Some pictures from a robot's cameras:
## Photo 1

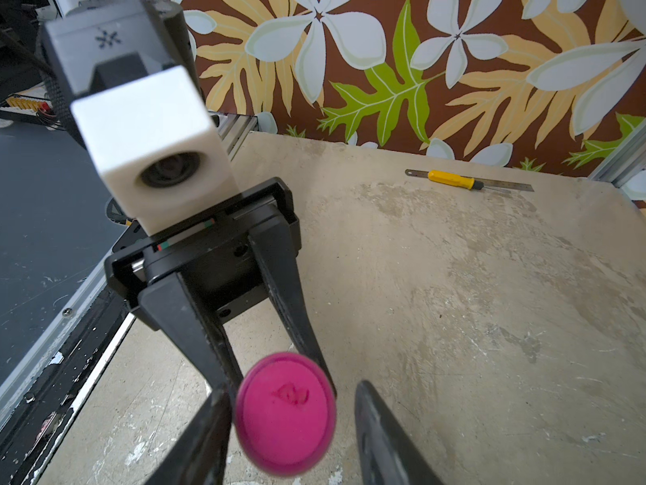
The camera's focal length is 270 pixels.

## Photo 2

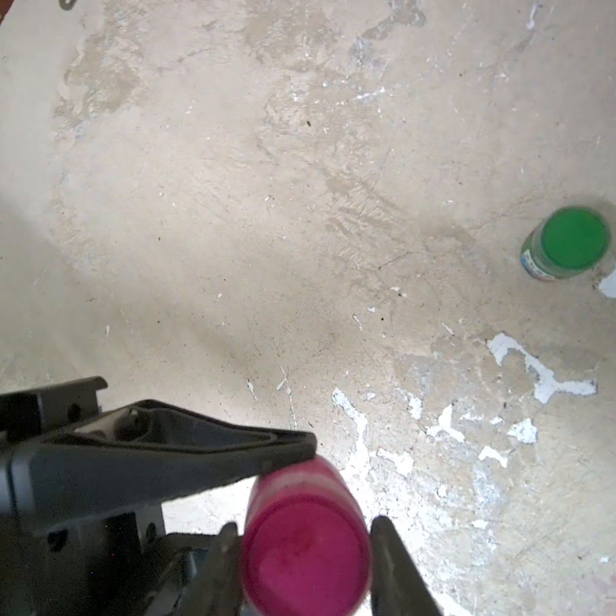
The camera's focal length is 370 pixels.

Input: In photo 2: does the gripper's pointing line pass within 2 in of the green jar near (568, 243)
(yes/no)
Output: No
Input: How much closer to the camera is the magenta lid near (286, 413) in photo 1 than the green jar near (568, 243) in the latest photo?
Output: 4 in
